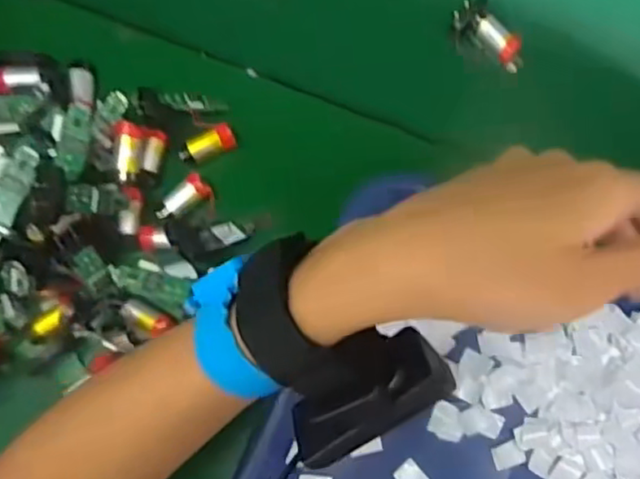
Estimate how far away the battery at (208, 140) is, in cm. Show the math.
Endpoints: (180, 155), (234, 133)
True size ≈ 3.7 cm
Size in the image = √((234 - 180)² + (155 - 133)²) = 58 px
Focal length ≈ 630 px
Depth = focal length × true size / size in the image = 630 × 3.7 / 58 = 40.2 cm
